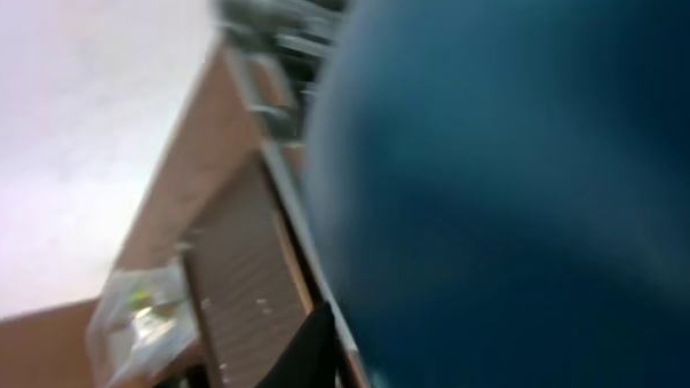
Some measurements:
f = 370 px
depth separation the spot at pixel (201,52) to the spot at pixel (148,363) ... 16.1 centimetres
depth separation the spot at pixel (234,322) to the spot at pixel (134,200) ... 24.3 centimetres
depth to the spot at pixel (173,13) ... 46.6 centimetres
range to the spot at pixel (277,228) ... 44.4 centimetres
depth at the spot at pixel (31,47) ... 42.9 centimetres
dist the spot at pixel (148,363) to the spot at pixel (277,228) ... 47.3 centimetres
